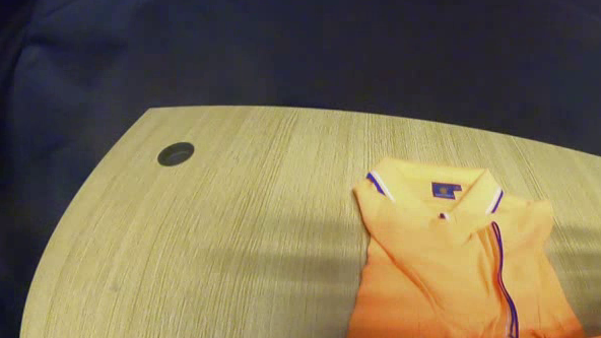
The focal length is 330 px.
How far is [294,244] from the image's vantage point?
338 millimetres

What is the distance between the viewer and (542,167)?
1.409 feet

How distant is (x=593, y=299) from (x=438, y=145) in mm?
347

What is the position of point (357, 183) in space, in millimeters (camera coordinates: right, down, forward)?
(74, 21, 414)

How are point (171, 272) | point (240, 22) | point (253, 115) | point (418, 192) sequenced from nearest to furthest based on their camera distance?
point (171, 272) → point (418, 192) → point (240, 22) → point (253, 115)

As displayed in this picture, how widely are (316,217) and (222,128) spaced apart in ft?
0.942

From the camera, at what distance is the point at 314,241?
340 mm

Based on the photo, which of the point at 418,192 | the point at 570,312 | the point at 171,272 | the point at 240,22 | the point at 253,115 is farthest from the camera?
the point at 253,115

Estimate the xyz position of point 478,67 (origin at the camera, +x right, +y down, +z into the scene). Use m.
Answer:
(0.252, -0.192, 0.427)

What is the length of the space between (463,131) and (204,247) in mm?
460

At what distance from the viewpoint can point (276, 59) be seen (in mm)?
518

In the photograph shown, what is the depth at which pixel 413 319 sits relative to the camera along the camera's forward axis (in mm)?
239

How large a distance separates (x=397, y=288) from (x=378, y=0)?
430 millimetres

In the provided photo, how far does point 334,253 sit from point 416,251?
0.086 m

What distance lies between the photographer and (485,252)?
291mm

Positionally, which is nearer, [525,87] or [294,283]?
[294,283]

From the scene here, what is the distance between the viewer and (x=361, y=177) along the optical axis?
16.79 inches

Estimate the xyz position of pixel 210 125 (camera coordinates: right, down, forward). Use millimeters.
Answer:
(-167, -93, 573)

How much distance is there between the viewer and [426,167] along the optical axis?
1.390 ft

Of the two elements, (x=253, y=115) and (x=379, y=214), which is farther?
(x=253, y=115)

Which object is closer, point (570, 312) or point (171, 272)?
point (570, 312)

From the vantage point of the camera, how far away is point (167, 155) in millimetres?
513

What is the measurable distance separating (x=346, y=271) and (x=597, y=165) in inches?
21.99
